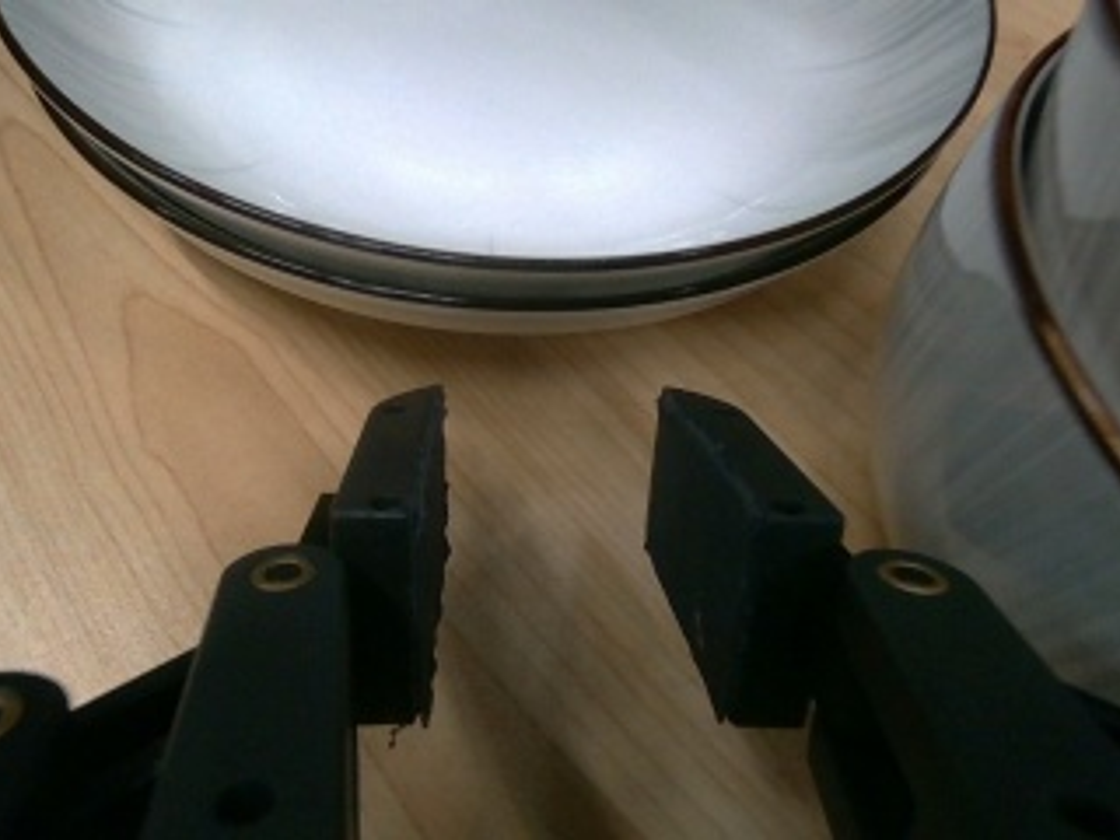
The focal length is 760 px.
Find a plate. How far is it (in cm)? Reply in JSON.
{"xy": [505, 120], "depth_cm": 15.7}
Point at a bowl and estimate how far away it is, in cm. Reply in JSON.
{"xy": [1076, 351], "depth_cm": 6.1}
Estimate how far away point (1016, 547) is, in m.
0.068
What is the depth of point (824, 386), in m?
0.138
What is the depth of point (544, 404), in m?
0.133
